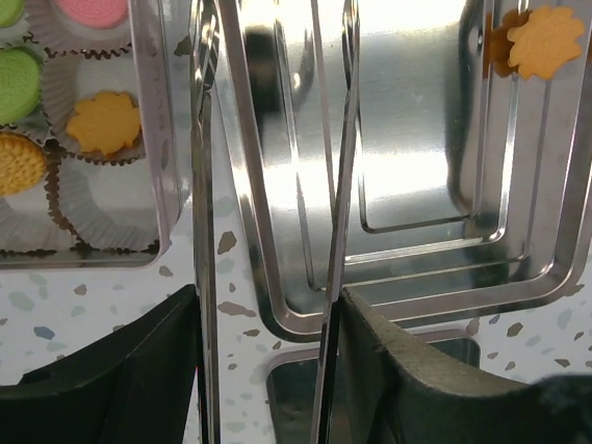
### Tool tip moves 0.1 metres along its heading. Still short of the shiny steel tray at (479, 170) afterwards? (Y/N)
Y

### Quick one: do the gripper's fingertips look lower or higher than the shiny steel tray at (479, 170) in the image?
lower

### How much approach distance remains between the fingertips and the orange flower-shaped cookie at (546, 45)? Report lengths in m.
~0.161 metres

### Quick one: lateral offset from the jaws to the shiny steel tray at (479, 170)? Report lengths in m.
right: 0.144 metres

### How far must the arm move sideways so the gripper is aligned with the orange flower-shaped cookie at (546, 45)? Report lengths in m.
right: 0.164 metres

